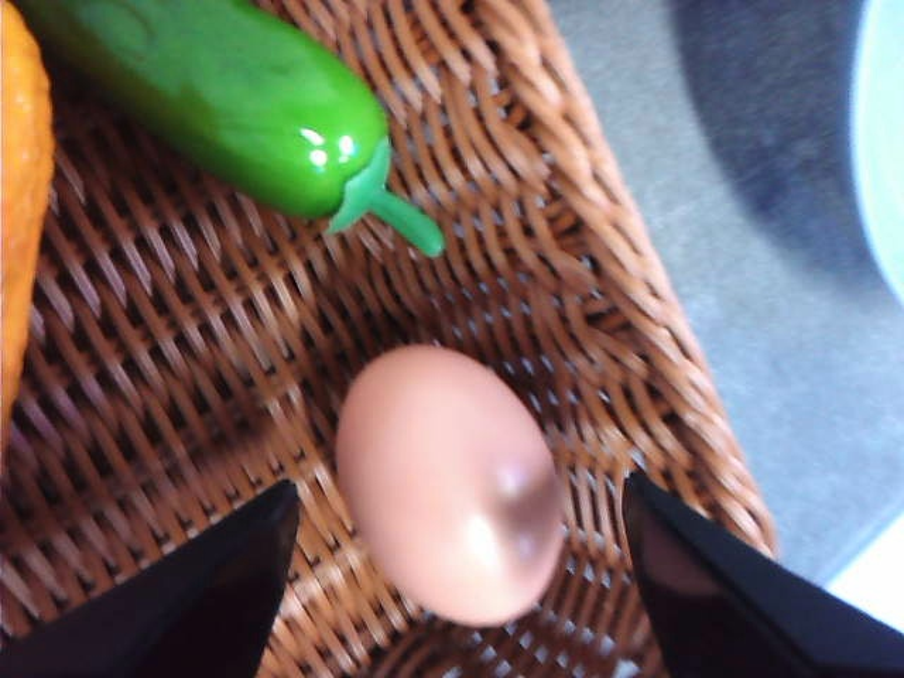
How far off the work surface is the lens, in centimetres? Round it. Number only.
17
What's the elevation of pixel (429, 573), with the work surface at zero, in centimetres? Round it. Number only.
5
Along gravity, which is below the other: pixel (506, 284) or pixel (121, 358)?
pixel (121, 358)
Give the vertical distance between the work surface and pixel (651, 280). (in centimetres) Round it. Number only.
7
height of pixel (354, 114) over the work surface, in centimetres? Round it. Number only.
5
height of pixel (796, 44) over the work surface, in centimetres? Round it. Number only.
0
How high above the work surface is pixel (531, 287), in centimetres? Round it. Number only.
5
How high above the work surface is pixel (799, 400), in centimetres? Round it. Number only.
0
